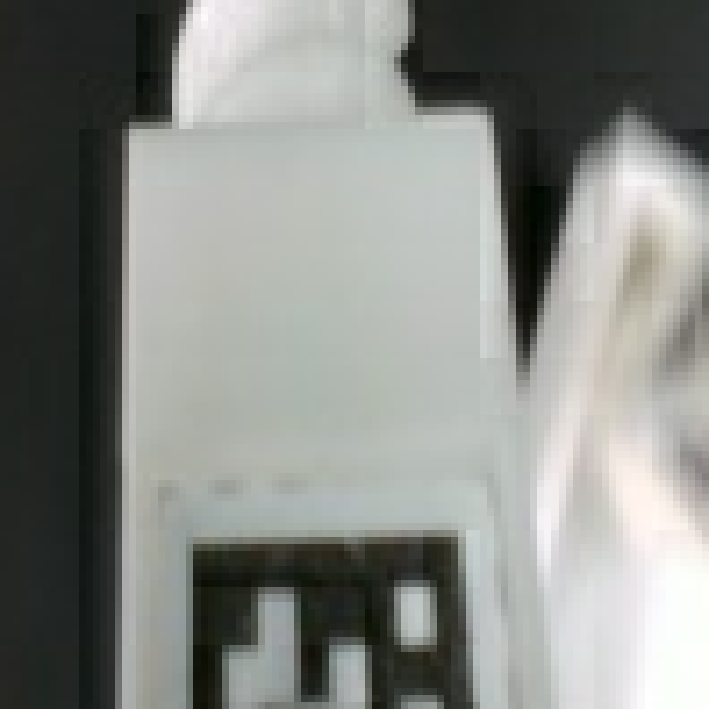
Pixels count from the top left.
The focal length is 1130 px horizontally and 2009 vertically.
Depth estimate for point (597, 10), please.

Somewhere near 266 mm.

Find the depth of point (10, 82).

252 mm, roughly.

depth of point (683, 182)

I'd say 265 mm.

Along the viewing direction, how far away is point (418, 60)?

About 261 mm from the camera.

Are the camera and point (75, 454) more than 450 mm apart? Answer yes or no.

No.

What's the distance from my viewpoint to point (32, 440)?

I'd estimate 249 mm.

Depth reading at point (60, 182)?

It's 252 mm away.

